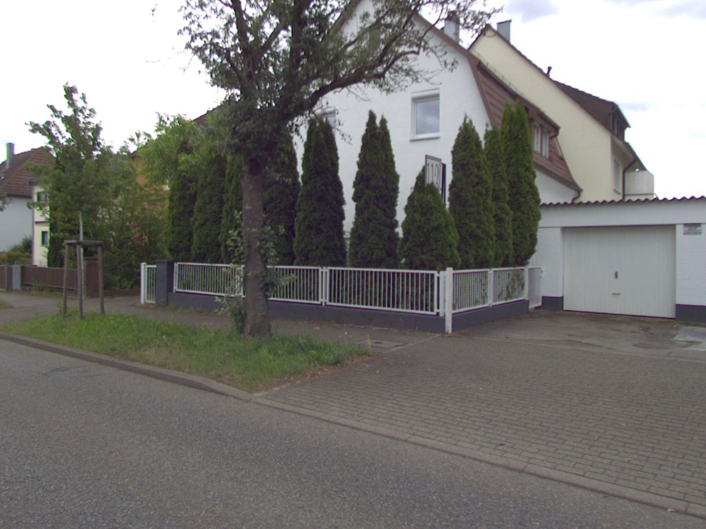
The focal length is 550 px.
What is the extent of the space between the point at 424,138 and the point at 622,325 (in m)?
8.08

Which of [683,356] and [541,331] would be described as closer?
[683,356]

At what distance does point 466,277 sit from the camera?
1044cm

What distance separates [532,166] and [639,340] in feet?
14.9

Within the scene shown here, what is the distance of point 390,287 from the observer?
10.6 metres

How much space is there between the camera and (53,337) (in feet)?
32.5

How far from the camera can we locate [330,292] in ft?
37.2

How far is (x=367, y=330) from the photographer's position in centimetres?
1017

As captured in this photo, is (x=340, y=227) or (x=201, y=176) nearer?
(x=340, y=227)

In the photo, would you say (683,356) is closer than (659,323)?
Yes

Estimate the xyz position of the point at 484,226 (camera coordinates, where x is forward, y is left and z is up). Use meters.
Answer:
(10.92, -2.57, 0.73)

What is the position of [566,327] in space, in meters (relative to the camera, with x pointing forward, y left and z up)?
(10.89, -4.09, -1.18)

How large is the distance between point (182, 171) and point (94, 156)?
290 cm

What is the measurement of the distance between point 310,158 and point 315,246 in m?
1.84

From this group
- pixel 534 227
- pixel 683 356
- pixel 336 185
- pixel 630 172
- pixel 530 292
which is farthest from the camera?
pixel 630 172

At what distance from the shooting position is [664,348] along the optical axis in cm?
903

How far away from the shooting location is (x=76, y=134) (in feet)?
36.4

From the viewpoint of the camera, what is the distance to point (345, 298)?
11.1 meters

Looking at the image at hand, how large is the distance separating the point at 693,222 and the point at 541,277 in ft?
11.3

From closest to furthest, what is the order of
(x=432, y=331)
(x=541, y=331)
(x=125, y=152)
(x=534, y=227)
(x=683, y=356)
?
(x=683, y=356) < (x=432, y=331) < (x=541, y=331) < (x=534, y=227) < (x=125, y=152)

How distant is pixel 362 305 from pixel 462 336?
2231 millimetres

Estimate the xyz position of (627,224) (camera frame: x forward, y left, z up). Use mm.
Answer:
(13211, -6399, 932)

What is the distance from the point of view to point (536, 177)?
12716mm
